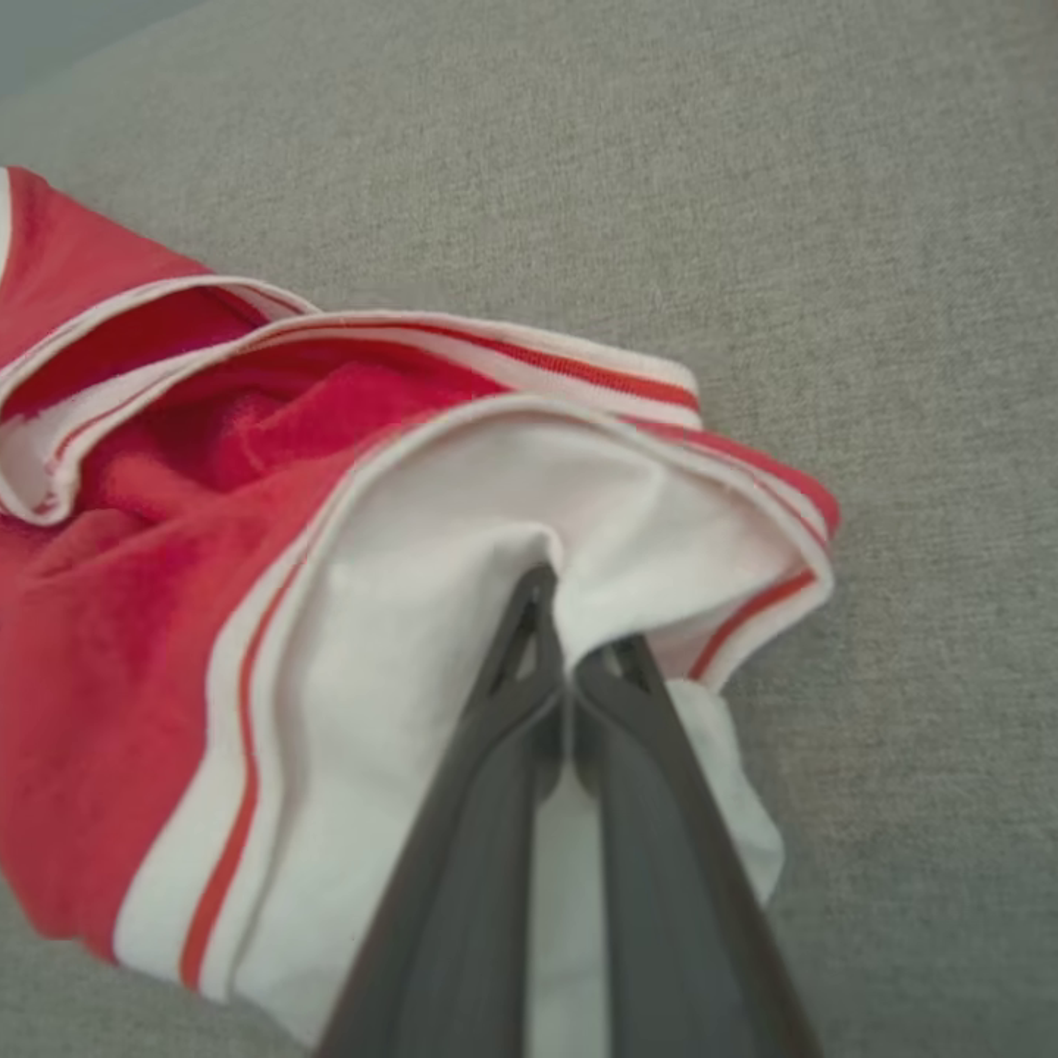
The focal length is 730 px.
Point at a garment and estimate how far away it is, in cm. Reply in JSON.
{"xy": [102, 523], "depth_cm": 13.9}
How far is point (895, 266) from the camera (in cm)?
15.1
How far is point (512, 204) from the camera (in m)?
0.189
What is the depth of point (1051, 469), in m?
0.130
